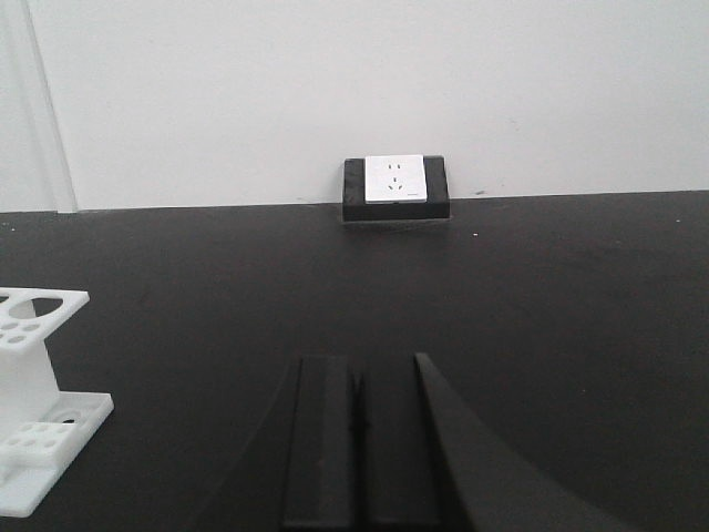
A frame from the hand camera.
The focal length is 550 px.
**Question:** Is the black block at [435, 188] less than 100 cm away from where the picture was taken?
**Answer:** yes

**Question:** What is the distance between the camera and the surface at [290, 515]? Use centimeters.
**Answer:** 6.8 cm

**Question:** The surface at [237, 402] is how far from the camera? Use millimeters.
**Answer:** 391 mm

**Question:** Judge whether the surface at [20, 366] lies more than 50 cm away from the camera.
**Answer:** no

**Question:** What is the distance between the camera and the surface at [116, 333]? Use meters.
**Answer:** 0.492 m

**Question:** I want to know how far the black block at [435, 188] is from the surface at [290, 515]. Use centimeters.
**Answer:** 69.8 cm

